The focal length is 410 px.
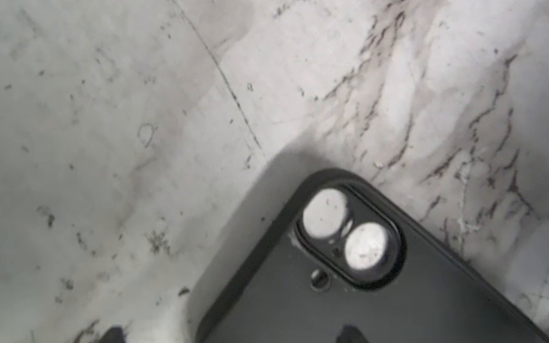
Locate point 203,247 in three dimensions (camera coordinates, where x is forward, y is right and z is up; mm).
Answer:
(129, -22, -21)

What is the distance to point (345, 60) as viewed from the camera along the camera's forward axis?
0.429 feet

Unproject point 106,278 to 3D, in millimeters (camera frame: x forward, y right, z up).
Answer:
(123, -50, -29)

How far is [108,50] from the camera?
0.11m

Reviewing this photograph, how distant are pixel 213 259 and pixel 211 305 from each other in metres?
0.01

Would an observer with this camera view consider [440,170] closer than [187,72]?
No

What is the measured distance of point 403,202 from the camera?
0.14 metres

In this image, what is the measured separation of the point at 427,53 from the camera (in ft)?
0.45

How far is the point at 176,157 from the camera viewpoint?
0.12m

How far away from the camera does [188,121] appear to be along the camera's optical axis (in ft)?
0.40

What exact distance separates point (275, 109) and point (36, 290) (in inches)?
3.41

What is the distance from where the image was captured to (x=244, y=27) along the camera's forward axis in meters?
0.12

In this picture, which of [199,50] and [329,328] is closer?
[199,50]

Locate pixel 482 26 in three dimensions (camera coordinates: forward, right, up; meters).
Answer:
(0.141, 0.068, 0.046)

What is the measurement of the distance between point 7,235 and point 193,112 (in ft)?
0.21

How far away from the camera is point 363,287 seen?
14.4 centimetres

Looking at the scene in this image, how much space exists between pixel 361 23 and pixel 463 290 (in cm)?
9.2

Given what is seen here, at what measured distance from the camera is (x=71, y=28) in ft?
0.35

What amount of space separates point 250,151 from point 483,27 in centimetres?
8.7
